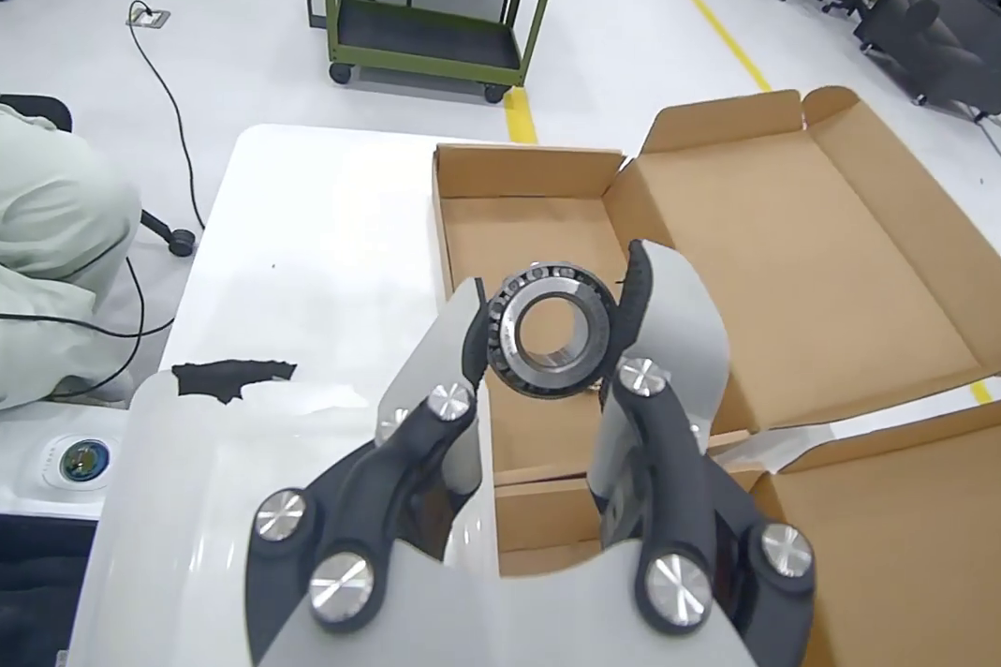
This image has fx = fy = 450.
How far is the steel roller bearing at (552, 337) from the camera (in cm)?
12.3
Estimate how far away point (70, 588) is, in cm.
46.2
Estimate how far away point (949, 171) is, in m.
2.237
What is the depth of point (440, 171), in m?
0.459
